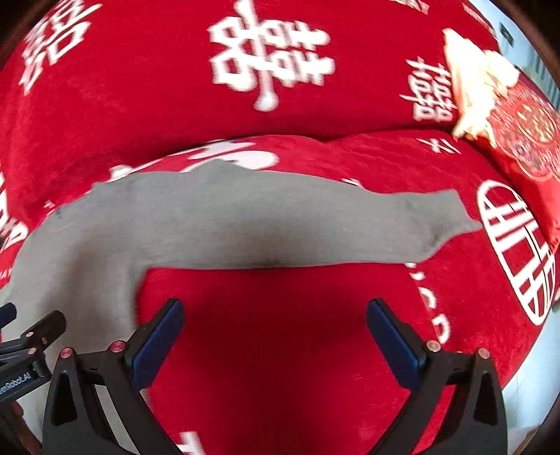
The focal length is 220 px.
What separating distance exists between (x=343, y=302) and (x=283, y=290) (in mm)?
51

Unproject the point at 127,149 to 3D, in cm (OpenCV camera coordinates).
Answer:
(-24.1, -14.6, 27.2)

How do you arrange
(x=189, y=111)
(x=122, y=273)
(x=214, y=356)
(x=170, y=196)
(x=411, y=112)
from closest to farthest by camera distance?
1. (x=214, y=356)
2. (x=122, y=273)
3. (x=170, y=196)
4. (x=189, y=111)
5. (x=411, y=112)

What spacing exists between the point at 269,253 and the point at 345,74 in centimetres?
31.7

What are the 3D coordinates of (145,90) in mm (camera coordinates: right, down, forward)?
(-185, -214, 213)

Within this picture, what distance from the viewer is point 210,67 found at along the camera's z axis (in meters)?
0.220

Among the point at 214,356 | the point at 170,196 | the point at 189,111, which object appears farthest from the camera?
the point at 189,111

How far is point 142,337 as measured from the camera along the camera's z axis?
0.224ft

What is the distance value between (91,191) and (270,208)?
326mm

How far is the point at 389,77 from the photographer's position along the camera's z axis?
10.47 inches

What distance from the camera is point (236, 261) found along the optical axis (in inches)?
7.25

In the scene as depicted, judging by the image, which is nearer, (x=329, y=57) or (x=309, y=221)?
(x=309, y=221)

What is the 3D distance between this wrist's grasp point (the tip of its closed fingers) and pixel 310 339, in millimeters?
52

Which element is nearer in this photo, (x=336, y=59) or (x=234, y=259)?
(x=234, y=259)

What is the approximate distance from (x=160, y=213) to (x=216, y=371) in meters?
0.173

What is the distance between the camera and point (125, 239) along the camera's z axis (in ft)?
0.657

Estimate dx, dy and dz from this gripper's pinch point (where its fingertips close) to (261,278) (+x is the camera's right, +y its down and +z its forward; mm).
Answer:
(-12, -3, 49)

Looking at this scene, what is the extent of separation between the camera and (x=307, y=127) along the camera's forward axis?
32.7 cm

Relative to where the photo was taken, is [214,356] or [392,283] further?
[392,283]

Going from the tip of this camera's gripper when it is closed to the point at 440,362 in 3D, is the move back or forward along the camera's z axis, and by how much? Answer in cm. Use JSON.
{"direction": "back", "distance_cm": 7.9}

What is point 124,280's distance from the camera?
0.554 feet

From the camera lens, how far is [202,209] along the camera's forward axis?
0.708ft

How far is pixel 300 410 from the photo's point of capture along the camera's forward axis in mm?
118

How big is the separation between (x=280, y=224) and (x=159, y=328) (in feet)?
0.496

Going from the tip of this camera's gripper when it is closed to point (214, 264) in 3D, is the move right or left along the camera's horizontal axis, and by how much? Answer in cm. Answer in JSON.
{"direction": "left", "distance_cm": 5.3}

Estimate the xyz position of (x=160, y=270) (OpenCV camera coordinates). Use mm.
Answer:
(-108, 29, 183)

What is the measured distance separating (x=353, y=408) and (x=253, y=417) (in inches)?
2.94
